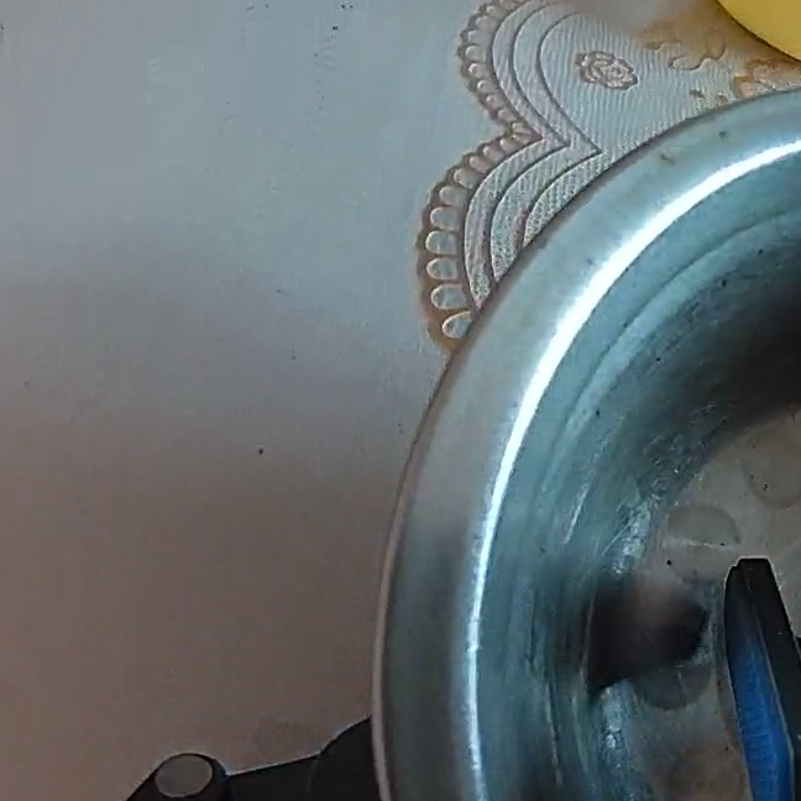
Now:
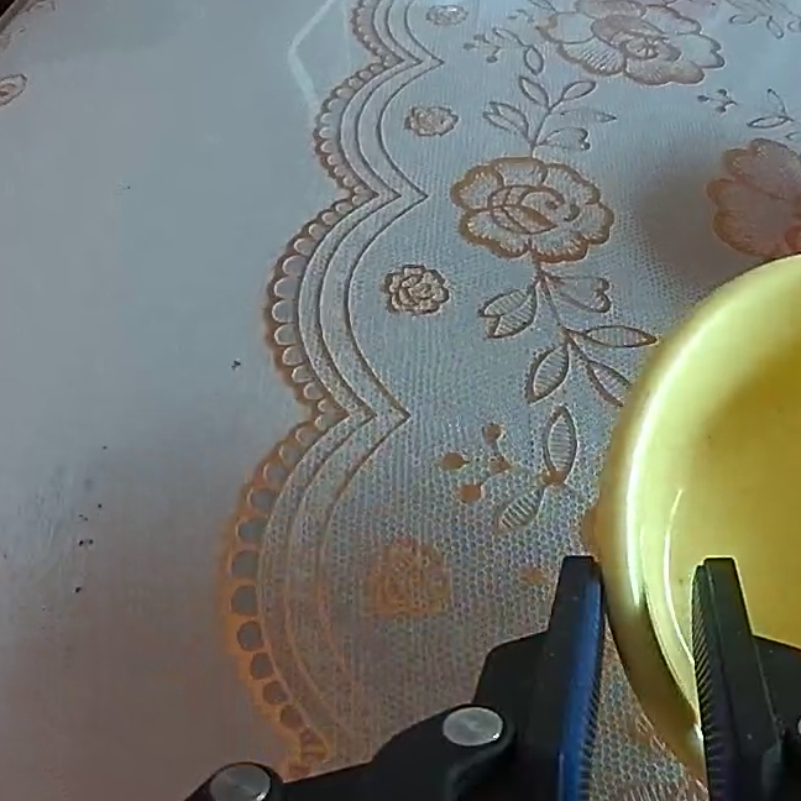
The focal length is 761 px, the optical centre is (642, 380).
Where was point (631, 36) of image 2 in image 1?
out of view
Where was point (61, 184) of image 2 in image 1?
out of view
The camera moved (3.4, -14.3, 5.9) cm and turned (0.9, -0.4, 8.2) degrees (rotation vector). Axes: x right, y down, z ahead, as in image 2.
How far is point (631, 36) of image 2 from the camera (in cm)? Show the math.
Match in image 1: out of view, so can't triangulate
Depth by eye ≈ 35.5 cm
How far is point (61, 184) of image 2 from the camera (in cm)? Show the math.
Match in image 1: out of view, so can't triangulate
Depth by eye ≈ 21.5 cm
